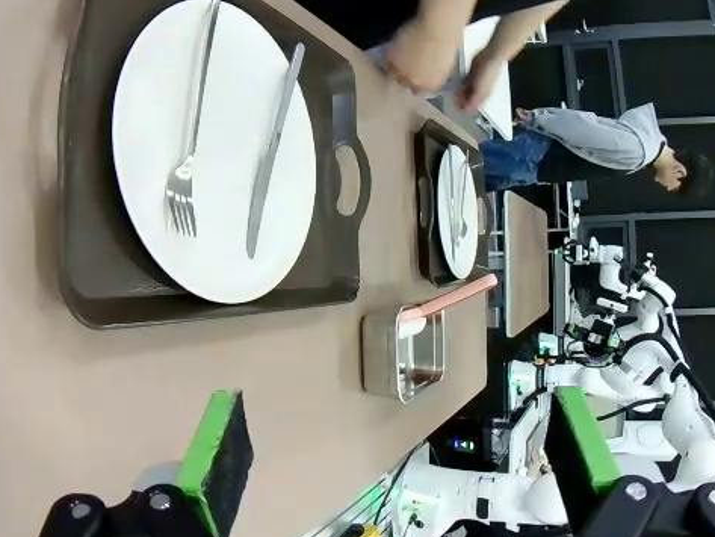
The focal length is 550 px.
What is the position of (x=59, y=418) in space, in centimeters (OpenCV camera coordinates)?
(-19.6, 9.9, 31.6)

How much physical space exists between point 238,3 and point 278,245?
0.23 metres

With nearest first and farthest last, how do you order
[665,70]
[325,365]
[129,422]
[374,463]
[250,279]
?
[129,422] → [250,279] → [325,365] → [374,463] → [665,70]

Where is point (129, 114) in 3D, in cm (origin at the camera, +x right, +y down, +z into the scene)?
(-16.0, -10.5, 35.0)

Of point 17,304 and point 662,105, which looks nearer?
point 17,304

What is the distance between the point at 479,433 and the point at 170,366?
2.05 metres

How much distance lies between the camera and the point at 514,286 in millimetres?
2199

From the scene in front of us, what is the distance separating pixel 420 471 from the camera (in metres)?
1.17

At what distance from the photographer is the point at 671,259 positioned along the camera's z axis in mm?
3755

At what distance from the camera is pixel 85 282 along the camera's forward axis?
13.50 inches

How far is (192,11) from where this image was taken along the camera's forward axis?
1.303 feet

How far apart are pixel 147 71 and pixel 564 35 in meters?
4.61

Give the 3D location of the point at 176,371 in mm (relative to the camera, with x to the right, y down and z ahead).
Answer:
(-145, 82, 417)

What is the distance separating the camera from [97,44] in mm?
340

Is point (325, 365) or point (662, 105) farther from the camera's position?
point (662, 105)

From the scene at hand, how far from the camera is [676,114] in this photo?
12.259 ft

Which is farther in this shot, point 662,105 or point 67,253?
point 662,105

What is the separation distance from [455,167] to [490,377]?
1323 mm

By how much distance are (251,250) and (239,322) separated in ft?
0.22

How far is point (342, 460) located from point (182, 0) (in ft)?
1.74

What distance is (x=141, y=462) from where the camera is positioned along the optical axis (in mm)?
377

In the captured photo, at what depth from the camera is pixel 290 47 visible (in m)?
0.53

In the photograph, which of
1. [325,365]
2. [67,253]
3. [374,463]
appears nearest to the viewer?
[67,253]
